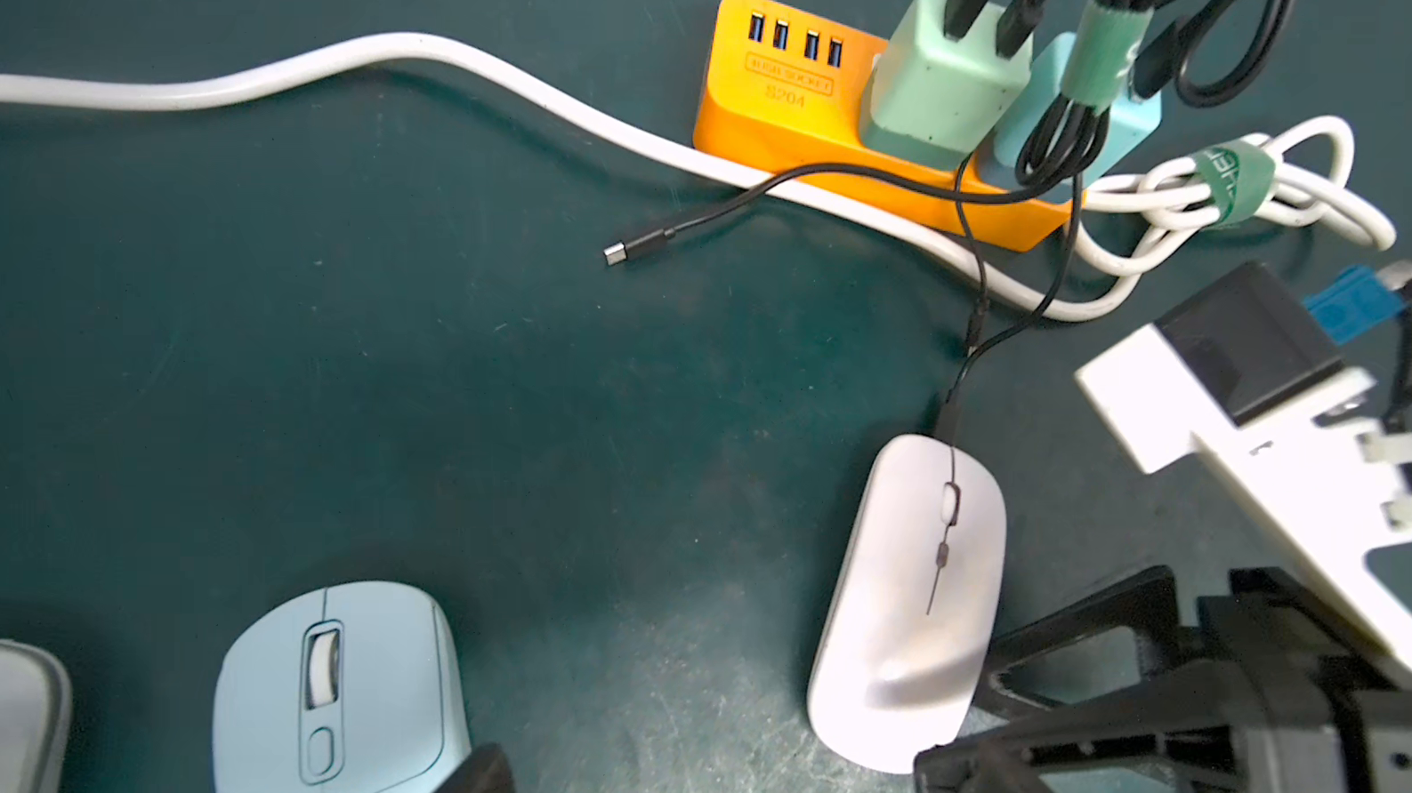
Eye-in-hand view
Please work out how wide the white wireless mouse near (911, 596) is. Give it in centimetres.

5.5

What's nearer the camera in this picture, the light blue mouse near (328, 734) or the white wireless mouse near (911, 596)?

light blue mouse

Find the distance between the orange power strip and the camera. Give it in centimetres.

21.6

